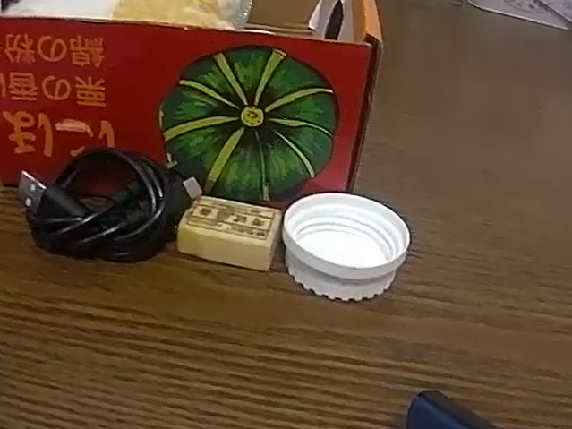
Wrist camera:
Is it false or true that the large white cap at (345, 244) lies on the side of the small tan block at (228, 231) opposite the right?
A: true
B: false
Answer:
B
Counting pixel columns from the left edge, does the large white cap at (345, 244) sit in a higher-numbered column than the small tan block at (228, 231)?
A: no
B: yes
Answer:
B
